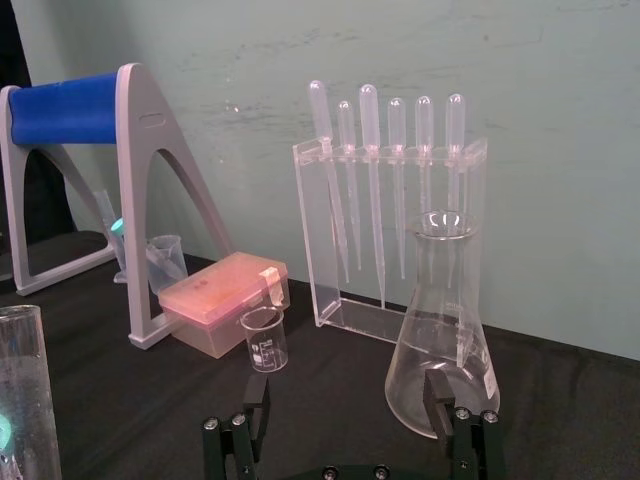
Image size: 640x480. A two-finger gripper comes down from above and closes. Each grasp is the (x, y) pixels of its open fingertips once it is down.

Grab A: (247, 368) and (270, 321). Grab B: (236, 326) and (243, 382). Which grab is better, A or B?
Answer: A

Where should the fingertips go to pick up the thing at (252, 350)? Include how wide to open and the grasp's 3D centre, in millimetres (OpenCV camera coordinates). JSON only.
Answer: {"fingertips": [[236, 351], [298, 335]], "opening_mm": 59, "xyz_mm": [-53, 91, 369]}

